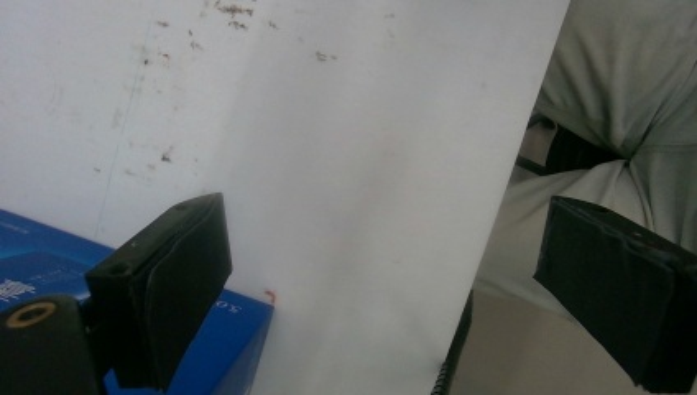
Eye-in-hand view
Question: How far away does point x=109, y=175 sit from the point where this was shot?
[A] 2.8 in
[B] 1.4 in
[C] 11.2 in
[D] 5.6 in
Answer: C

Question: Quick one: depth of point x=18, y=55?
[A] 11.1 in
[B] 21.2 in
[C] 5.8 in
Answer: A

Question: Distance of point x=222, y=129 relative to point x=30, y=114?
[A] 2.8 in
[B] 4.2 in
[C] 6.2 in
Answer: C

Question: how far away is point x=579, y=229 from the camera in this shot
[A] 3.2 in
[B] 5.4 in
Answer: A

